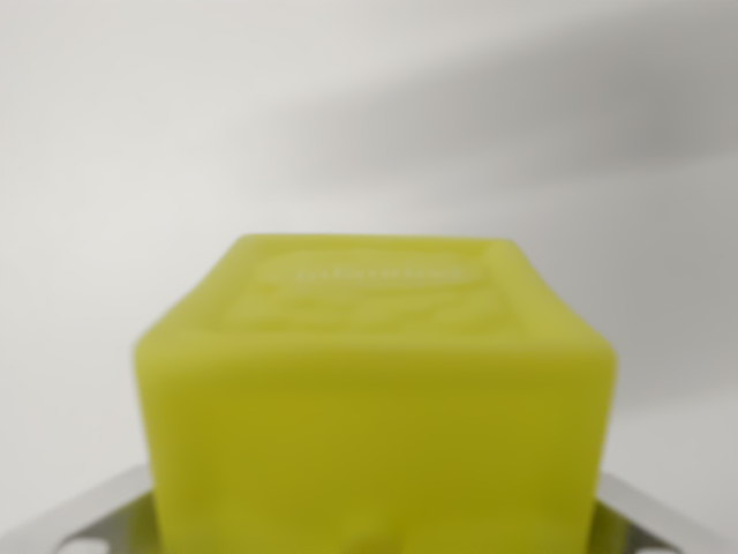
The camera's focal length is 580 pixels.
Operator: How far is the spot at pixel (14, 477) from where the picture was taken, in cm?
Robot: 37.4cm.
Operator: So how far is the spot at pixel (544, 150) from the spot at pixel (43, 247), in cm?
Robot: 28.0cm.
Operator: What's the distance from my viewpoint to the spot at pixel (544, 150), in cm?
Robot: 30.8cm.
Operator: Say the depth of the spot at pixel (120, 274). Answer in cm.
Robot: 33.2cm.
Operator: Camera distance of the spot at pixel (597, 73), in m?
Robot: 0.297m.
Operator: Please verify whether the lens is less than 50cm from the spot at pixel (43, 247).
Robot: Yes.
